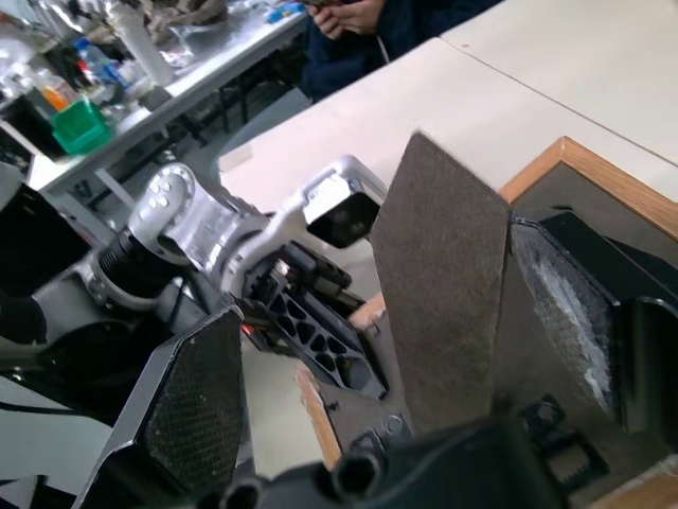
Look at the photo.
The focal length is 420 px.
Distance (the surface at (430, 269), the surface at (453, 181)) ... 2.4 cm
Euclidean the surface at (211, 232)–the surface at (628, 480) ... 22.6 cm
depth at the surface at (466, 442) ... 4.6 cm
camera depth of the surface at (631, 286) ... 6.3 cm
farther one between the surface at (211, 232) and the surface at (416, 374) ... the surface at (211, 232)
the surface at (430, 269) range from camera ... 10.6 cm
